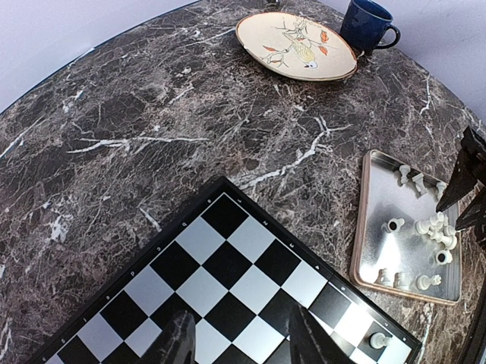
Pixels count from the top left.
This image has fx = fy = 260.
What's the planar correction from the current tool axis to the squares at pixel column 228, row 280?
0.4 inches to the left; 2.8 inches down
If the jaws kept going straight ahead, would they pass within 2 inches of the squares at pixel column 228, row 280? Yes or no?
no
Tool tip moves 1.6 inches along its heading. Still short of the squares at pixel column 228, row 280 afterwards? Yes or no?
yes
